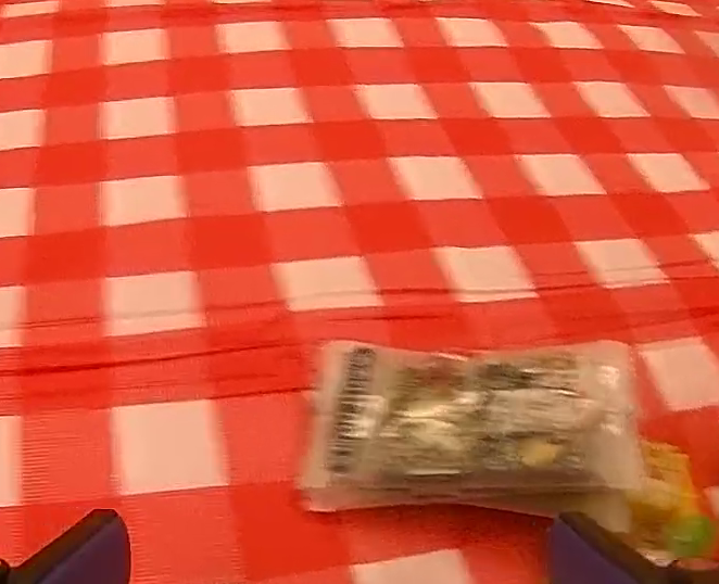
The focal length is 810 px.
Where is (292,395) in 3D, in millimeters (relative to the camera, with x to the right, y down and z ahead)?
(-19, 29, 227)

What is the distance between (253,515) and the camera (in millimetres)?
200

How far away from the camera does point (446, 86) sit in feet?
1.18

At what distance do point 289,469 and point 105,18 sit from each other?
26.6cm

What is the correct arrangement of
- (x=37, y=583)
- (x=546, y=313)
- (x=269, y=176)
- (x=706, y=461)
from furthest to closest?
(x=269, y=176) → (x=546, y=313) → (x=706, y=461) → (x=37, y=583)

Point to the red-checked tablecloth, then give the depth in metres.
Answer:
(254, 162), 0.305 metres

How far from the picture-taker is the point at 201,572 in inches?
7.37

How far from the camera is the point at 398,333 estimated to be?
248 millimetres

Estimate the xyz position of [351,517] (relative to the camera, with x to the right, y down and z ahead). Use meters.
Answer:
(-0.002, 0.058, 0.203)

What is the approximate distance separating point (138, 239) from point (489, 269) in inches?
4.69

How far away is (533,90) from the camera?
367 mm

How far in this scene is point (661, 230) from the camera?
30.4 centimetres

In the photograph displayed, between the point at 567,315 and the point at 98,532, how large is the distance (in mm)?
182

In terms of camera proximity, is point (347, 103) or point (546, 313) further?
point (347, 103)

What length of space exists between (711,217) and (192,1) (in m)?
0.28

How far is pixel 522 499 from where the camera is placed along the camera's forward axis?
7.60 inches

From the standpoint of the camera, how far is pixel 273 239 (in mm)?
273

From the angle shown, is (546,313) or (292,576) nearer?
(292,576)

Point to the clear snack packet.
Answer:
(471, 428)
